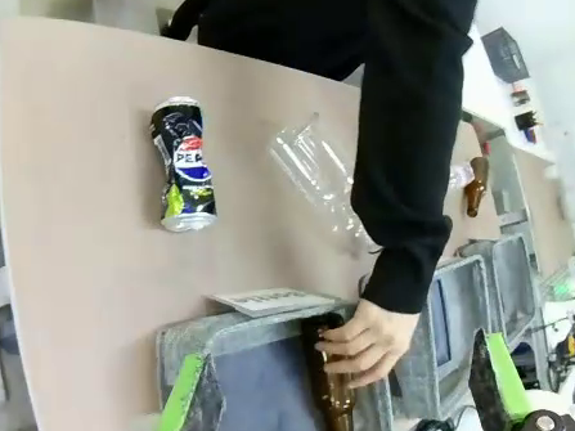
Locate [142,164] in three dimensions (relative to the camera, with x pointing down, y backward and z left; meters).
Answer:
(-0.055, -0.470, 0.151)

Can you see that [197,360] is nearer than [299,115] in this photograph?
Yes

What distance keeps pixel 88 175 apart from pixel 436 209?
35.3cm

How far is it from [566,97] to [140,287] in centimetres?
342.7

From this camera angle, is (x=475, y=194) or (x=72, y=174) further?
(x=475, y=194)

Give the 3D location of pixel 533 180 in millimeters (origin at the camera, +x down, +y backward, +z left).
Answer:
(-175, -2048, -1192)

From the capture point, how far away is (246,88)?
24.15 inches

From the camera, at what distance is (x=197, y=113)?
46.7cm

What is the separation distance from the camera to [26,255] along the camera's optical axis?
36.1 centimetres

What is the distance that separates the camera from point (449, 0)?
0.441 metres

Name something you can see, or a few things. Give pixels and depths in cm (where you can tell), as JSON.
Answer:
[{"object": "brown bottle", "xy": [335, 412], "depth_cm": 53.9}, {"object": "bin", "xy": [230, 335]}, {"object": "black can", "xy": [184, 165], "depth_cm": 45.3}]

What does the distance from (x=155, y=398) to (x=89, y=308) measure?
0.358 ft

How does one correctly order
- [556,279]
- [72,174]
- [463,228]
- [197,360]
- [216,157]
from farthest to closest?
[556,279] → [463,228] → [216,157] → [72,174] → [197,360]

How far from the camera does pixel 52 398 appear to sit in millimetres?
345

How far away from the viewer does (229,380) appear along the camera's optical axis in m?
0.479

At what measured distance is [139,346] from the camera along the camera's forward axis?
1.372ft

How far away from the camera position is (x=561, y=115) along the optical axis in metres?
3.006

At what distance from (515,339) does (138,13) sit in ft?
5.339
